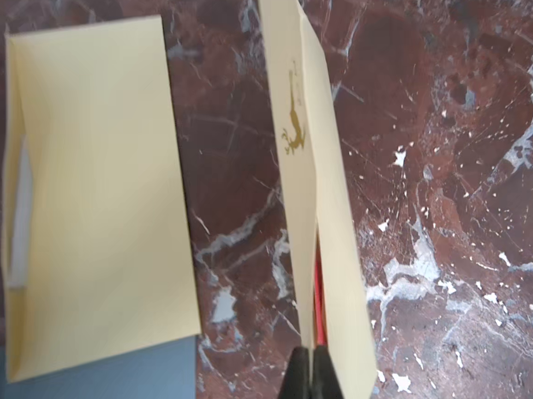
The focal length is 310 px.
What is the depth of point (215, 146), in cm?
22.4
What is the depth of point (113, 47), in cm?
23.2
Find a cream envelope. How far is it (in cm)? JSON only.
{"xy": [95, 230], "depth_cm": 20.4}
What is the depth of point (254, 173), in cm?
22.2
